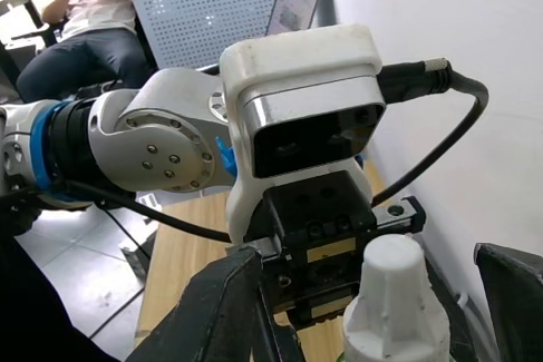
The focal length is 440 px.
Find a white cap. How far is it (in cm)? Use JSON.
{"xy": [396, 324], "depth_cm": 9.5}
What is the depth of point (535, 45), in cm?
23.3
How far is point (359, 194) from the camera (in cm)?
16.1
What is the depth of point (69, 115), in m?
0.23
